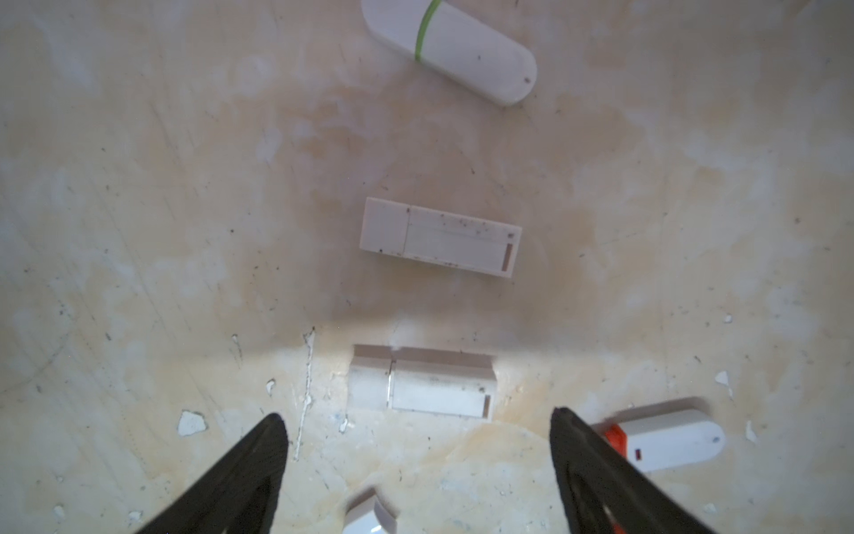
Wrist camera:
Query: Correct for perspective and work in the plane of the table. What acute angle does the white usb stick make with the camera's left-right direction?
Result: 11 deg
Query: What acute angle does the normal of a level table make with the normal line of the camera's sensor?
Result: 12 deg
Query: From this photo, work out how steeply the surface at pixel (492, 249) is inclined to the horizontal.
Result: 6 deg
